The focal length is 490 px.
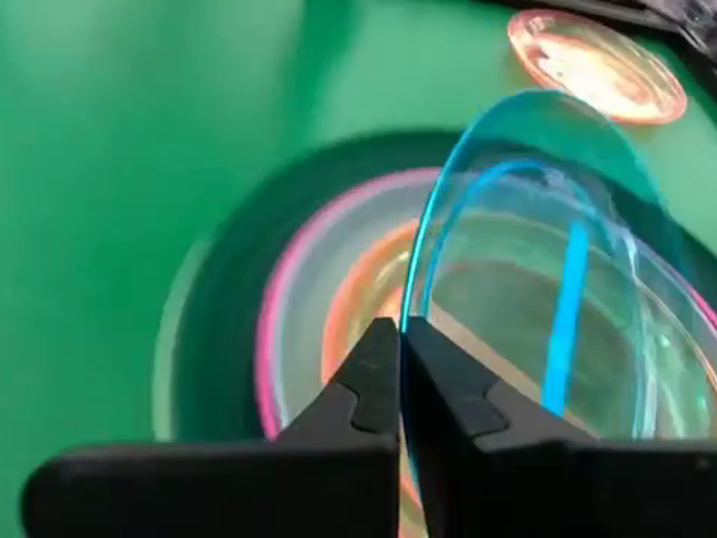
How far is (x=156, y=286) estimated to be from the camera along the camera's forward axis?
0.207m

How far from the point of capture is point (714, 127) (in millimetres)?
424

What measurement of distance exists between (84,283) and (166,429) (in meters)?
0.093

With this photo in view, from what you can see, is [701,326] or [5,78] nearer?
[701,326]

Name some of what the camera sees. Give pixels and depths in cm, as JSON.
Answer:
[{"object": "small round plate", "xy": [572, 284], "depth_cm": 16.7}]

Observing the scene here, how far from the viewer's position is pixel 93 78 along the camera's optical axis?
11.02 inches

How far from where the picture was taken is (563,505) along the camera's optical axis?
4.2 centimetres

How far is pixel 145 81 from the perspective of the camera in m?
0.289

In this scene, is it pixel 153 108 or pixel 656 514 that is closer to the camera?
pixel 656 514

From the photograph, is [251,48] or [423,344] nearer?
[423,344]

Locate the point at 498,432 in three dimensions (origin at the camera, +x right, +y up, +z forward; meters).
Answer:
(0.017, -0.020, 0.061)

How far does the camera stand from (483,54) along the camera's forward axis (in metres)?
0.409

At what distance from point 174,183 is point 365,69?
0.177 m

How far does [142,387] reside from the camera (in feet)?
0.588

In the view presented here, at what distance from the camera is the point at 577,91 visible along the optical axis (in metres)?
0.400

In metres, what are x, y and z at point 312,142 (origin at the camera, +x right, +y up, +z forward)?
(-0.027, 0.075, 0.288)

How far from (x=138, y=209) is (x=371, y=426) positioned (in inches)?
8.05

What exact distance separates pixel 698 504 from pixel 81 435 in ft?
0.593
